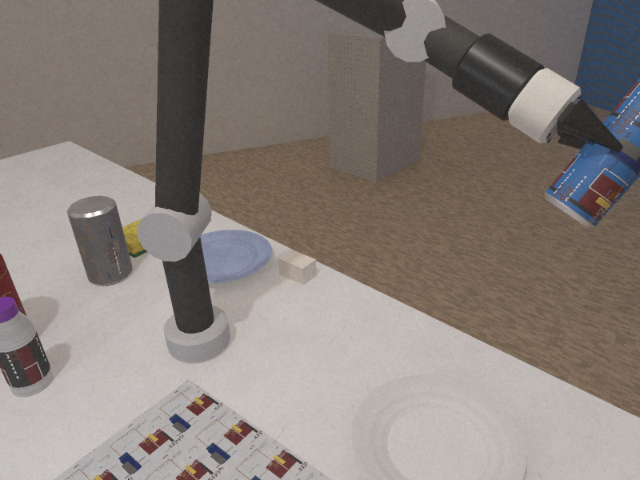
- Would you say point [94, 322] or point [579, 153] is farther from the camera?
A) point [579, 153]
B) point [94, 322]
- B
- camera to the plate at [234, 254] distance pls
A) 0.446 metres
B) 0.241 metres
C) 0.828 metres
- C
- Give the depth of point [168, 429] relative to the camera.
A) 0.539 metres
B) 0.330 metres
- A
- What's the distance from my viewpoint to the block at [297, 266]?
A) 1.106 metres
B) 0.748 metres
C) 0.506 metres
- B
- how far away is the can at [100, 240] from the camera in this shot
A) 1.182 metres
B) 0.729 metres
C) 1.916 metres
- B
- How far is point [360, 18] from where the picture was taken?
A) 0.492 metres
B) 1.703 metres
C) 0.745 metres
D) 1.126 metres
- A
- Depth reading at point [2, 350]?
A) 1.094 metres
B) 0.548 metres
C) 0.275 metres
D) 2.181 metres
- B
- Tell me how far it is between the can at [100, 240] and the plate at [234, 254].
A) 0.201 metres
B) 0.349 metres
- A
